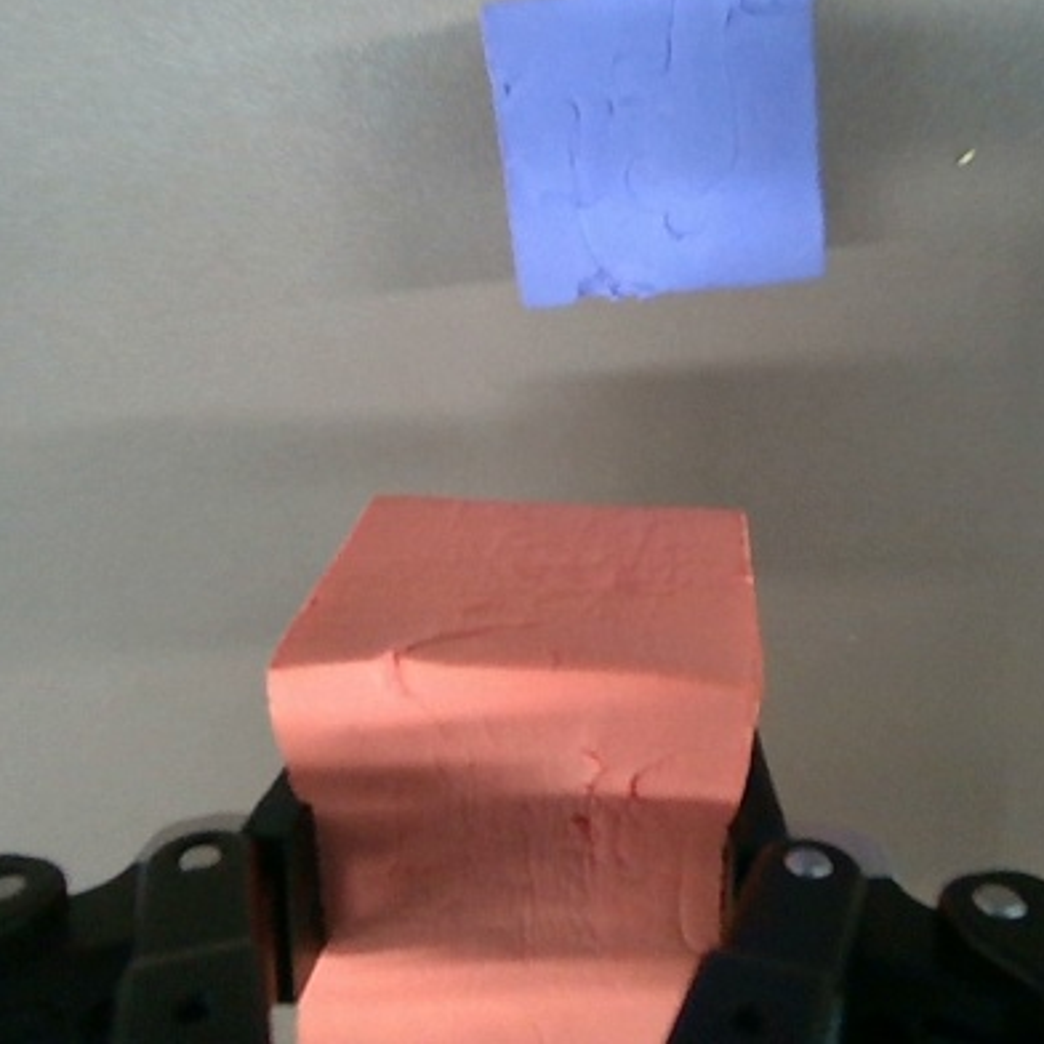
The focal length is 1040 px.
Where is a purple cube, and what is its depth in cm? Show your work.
Pixel: (659, 131)
Endpoints: (501, 157), (815, 119)
Span in pixels = sqrt((815 - 501)^2 + (157 - 119)^2) = 316 px
Physical span ≈ 6.0 cm
Distance from the camera = focal length * physical span / span in pixels = 1040 * 6.0 / 316 = 19.7 cm
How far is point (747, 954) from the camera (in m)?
0.093
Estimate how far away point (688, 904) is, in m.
0.134
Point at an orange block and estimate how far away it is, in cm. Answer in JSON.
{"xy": [518, 645], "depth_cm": 13.1}
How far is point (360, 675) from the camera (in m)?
0.126
